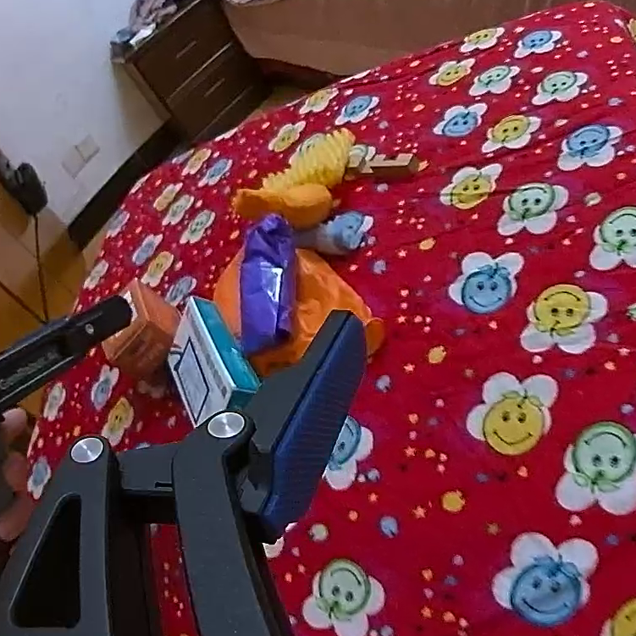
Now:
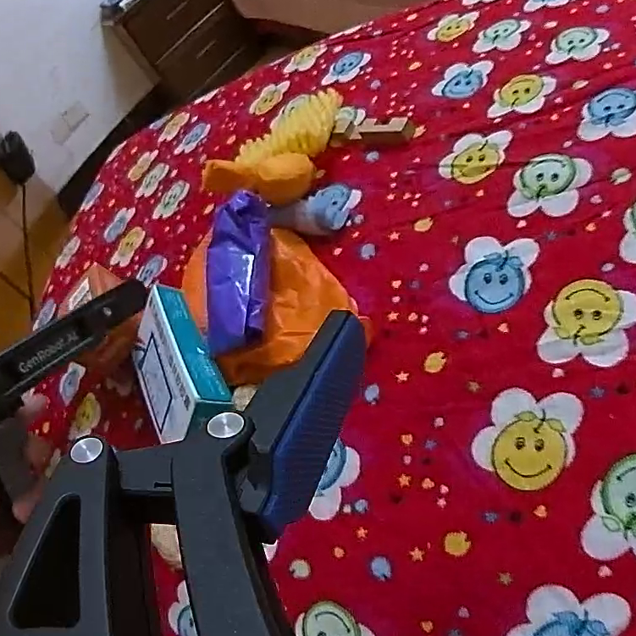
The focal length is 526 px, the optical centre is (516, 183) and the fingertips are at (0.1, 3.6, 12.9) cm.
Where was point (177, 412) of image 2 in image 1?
[214, 402]
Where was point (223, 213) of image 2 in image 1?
[255, 234]
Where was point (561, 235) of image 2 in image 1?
[542, 249]
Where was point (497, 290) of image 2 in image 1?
[488, 295]
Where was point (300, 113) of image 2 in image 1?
[317, 150]
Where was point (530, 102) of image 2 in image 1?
[518, 139]
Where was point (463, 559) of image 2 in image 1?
[458, 514]
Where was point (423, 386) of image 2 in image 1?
[426, 375]
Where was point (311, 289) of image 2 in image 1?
[331, 298]
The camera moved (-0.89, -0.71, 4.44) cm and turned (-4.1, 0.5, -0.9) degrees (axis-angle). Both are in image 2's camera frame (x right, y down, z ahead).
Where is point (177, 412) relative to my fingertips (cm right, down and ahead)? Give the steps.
In image 1: (214, 402)
Lens distortion: too large to triangulate
Estimated depth ≈ 17.4 cm
Right of the camera ≈ -14.5 cm
Down from the camera ≈ 9.8 cm
From the fingertips = (right, down, depth) - fingertips = (-14.5, 9.8, 17.4) - (0.1, 3.6, 12.9) = (-14.6, 6.2, 4.5) cm
Between the fingers? no
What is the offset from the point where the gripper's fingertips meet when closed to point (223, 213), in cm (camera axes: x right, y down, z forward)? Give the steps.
In image 1: (255, 234)
Lens distortion: too large to triangulate
Estimated depth ≈ 22.0 cm
Right of the camera ≈ -13.8 cm
Down from the camera ≈ 1.4 cm
From the fingertips = (right, down, depth) - fingertips = (-13.8, 1.4, 22.0) - (0.1, 3.6, 12.9) = (-13.9, -2.2, 9.1) cm
Between the fingers? no
